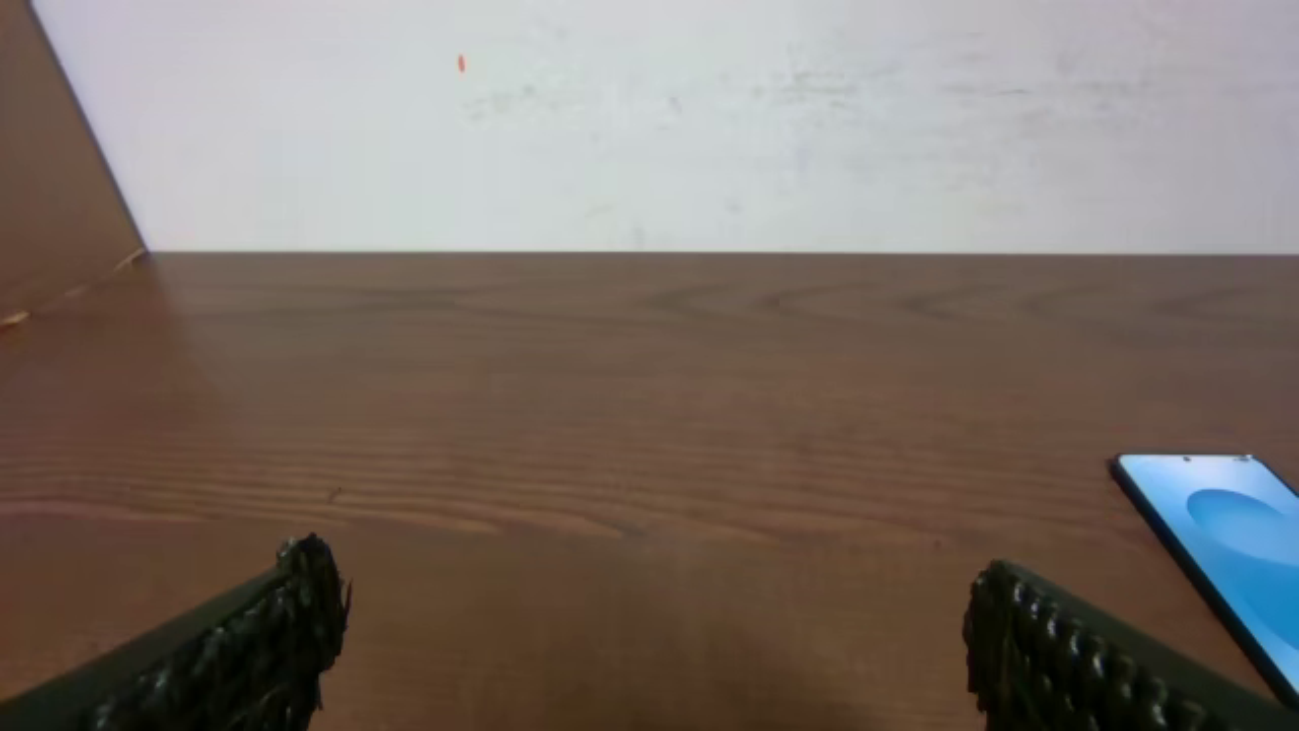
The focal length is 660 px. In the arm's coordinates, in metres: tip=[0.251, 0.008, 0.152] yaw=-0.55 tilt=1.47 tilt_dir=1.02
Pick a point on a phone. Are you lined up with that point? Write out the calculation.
Phone: pixel (1214, 500)
Going straight down, the gripper lands: below the image
Offset right in the image ≈ 0.271 m
Offset up in the image ≈ 0.174 m
Image right, in the arm's axes = (cos(yaw), sin(yaw)) = (cos(-0.55), sin(-0.55)) = (0.853, -0.523)
Image up, in the arm's axes = (-sin(yaw), cos(yaw)) = (0.523, 0.853)
Move = offset right × image right + offset up × image up = 0.271 × (0.853, -0.523) + 0.174 × (0.523, 0.853) = (0.322, 0.007) m
Target = tip + move = (0.251, 0.008) + (0.322, 0.007) = (0.573, 0.015) m
Distance to move = √(0.322² + 0.007²) = 0.322 m
Lined up (within 0.02 m)? 0.322 ≥ 0.02, so no
